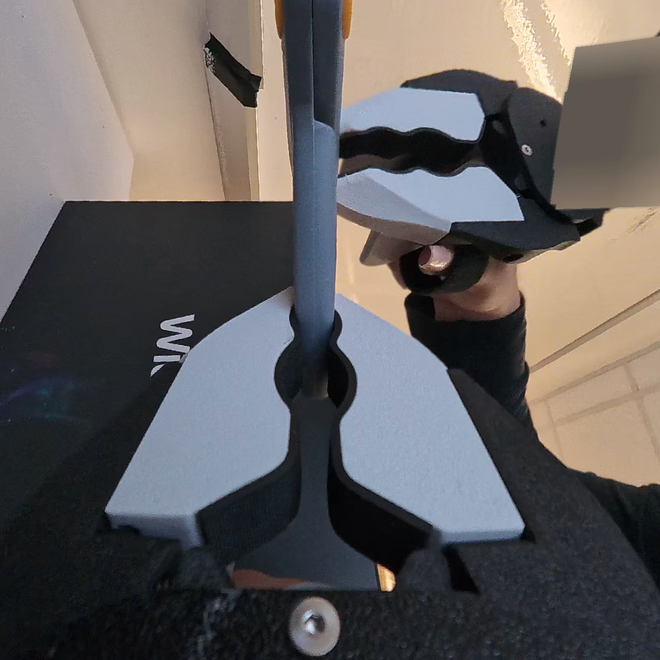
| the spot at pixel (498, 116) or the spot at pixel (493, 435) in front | spot at pixel (493, 435) |
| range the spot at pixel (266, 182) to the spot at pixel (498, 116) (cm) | 59.5 |
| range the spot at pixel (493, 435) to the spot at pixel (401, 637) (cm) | 4.1 |
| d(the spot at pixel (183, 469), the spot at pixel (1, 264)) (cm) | 35.2 |
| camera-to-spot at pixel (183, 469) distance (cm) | 7.0 |
